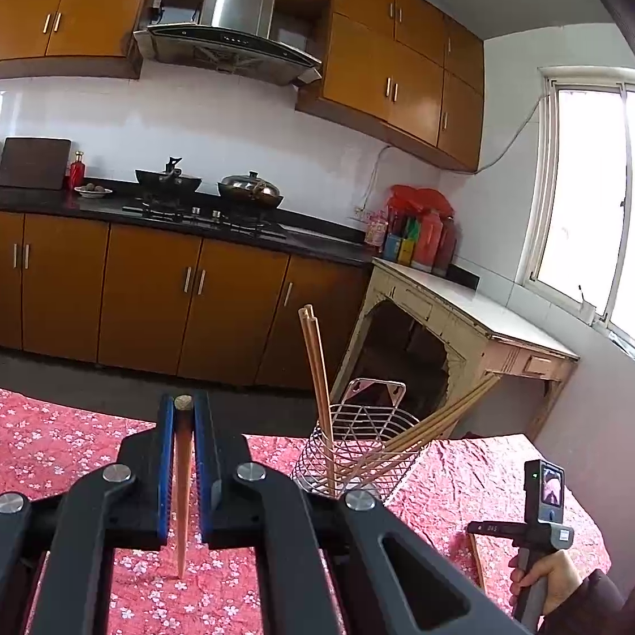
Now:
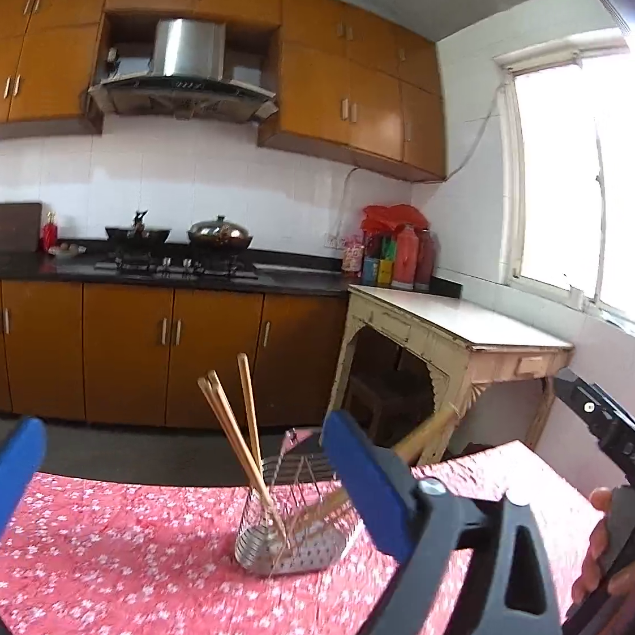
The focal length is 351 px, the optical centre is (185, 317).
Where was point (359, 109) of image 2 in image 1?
[401, 90]
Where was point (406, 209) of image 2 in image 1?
[433, 194]
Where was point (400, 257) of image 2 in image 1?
[423, 240]
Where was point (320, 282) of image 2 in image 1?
[342, 251]
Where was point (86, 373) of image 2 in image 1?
[103, 315]
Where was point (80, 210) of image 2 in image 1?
[109, 152]
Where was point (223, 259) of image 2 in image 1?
[251, 215]
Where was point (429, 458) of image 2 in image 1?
[436, 437]
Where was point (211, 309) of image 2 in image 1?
[237, 263]
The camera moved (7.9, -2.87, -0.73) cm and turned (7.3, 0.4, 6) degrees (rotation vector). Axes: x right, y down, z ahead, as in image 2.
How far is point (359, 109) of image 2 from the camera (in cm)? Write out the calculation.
Match in image 1: (401, 90)
Lens distortion: too large to triangulate
Estimated depth ≈ 139.5 cm
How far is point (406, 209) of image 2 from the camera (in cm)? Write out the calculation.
Match in image 1: (433, 194)
Lens distortion: too large to triangulate
Estimated depth ≈ 177.0 cm
